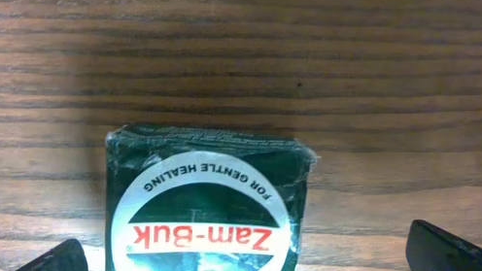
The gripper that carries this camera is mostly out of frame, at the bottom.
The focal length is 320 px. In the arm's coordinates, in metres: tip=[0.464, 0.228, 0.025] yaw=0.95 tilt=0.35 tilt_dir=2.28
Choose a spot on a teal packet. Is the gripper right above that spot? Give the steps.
Teal packet: pixel (207, 185)
Where the gripper would land: (234, 253)
Gap right in the picture ≈ -0.008 m
Gap up in the picture ≈ 0.022 m
Picture right, in the arm's axes = (cos(yaw), sin(yaw)) = (cos(0.95), sin(0.95)) = (0.582, 0.813)
Picture up, in the arm's axes = (-sin(yaw), cos(yaw)) = (-0.813, 0.582)
Move = gap right · picture right + gap up · picture up = -0.008 · (0.582, 0.813) + 0.022 · (-0.813, 0.582) = (-0.023, 0.006) m
Target = tip + move = (0.464, 0.228) + (-0.023, 0.006) = (0.441, 0.234) m
Distance to move = √((-0.023)² + 0.006²) = 0.024 m
Lined up (within 0.02 m)? 0.024 ≥ 0.02, so no
